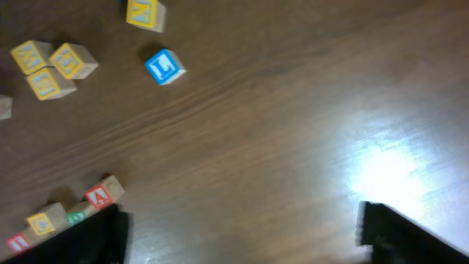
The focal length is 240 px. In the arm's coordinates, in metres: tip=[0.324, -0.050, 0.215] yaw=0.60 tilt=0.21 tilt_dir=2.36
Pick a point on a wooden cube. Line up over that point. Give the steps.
Wooden cube: at (145, 10)
Spot straight below the gripper: (240, 120)
Gap right in the picture ≈ -0.105 m
Gap up in the picture ≈ 0.126 m
Picture right, in the arm's axes = (cos(yaw), sin(yaw)) = (cos(0.60), sin(0.60)) = (0.825, 0.565)
Picture up, in the arm's axes = (-sin(yaw), cos(yaw)) = (-0.565, 0.825)
Move = gap right · picture right + gap up · picture up = -0.105 · (0.825, 0.565) + 0.126 · (-0.565, 0.825) = (-0.158, 0.045) m
Goal = tip + move = (0.324, -0.050) + (-0.158, 0.045) = (0.166, -0.005) m
Distance to move = √((-0.158)² + 0.045²) = 0.164 m
Lined up already (within 0.02 m)? 0.164 ≥ 0.02, so no
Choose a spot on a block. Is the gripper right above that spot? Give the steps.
Block: at (72, 59)
Spot straight below the gripper: (240, 120)
Gap right in the picture ≈ -0.197 m
Gap up in the picture ≈ 0.075 m
Picture right, in the arm's axes = (cos(yaw), sin(yaw)) = (cos(0.60), sin(0.60)) = (0.825, 0.565)
Picture up, in the arm's axes = (-sin(yaw), cos(yaw)) = (-0.565, 0.825)
Move = gap right · picture right + gap up · picture up = -0.197 · (0.825, 0.565) + 0.075 · (-0.565, 0.825) = (-0.205, -0.049) m
Goal = tip + move = (0.324, -0.050) + (-0.205, -0.049) = (0.119, -0.099) m
Distance to move = √((-0.205)² + (-0.049)²) = 0.211 m
Lined up (within 0.02 m)? 0.211 ≥ 0.02, so no
